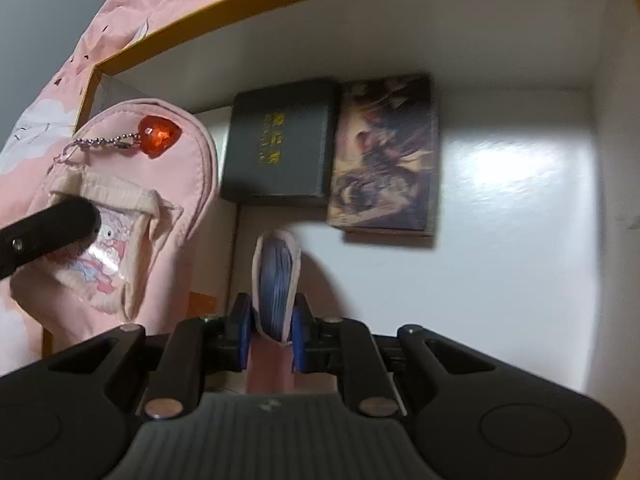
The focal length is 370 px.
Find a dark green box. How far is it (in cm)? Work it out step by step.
Pixel: (278, 145)
Edges: (273, 203), (288, 83)
Size in the image = sqrt((288 - 273)^2 + (203 - 83)^2) = 121 px
Actual size: about 7.5 cm
Distance from the camera = focal length * actual size / size in the image = 370 * 7.5 / 121 = 22.9 cm
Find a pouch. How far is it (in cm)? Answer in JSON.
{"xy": [176, 179], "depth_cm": 15.3}
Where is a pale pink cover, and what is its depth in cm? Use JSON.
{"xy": [275, 277], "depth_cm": 14.1}
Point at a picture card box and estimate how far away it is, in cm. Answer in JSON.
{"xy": [385, 156], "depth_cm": 18.4}
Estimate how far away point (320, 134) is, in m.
0.20
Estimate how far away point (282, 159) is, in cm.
20.9
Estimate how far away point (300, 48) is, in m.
0.17
